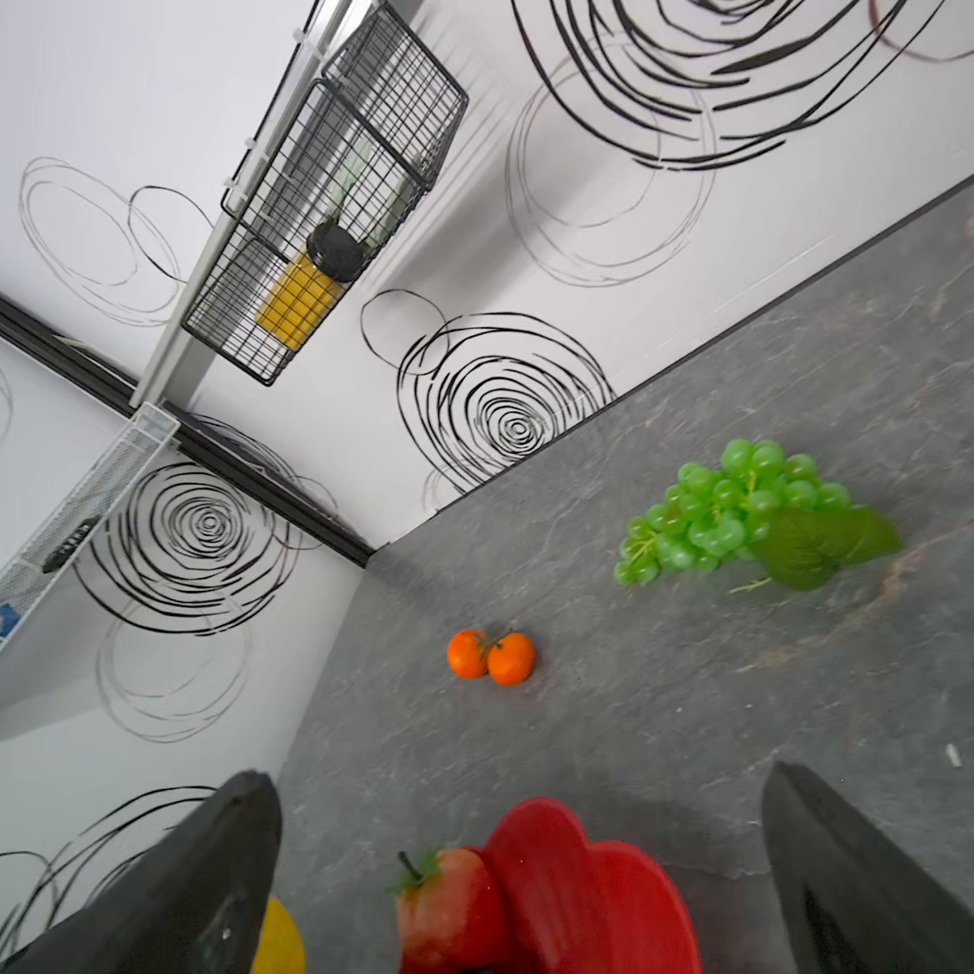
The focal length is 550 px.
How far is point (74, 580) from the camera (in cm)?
72.6
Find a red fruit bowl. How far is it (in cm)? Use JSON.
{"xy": [597, 915], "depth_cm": 29.8}
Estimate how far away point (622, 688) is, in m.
0.40
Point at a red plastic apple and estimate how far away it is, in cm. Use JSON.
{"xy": [451, 918], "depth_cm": 30.4}
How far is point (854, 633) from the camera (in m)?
0.30
